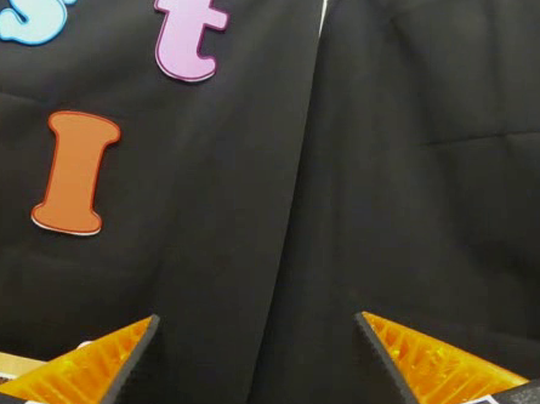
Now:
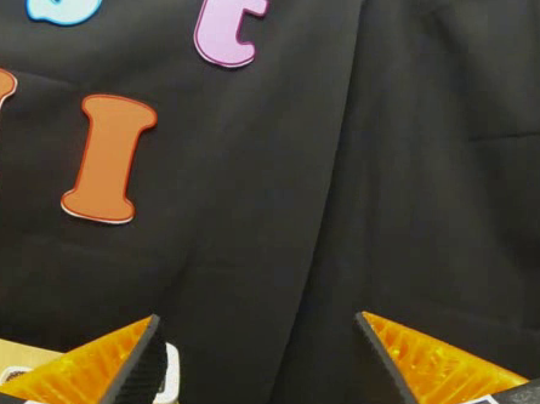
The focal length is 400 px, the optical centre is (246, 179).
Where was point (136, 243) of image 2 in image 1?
[105, 254]
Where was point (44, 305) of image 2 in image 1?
[20, 315]
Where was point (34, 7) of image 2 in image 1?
[3, 28]
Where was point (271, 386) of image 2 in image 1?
[247, 394]
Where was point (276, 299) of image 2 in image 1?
[245, 307]
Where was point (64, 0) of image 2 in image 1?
[31, 20]
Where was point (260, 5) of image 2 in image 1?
[220, 19]
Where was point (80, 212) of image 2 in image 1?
[50, 225]
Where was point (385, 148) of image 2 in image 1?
[346, 156]
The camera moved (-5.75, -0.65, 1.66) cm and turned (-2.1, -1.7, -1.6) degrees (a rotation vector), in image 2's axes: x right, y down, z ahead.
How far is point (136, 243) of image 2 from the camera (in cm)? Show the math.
Same point in image 1: (105, 254)
Lens distortion: too large to triangulate
Depth ≈ 88.5 cm
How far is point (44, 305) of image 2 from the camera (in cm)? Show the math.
Same point in image 1: (20, 315)
Lens distortion: too large to triangulate
Depth ≈ 82.9 cm
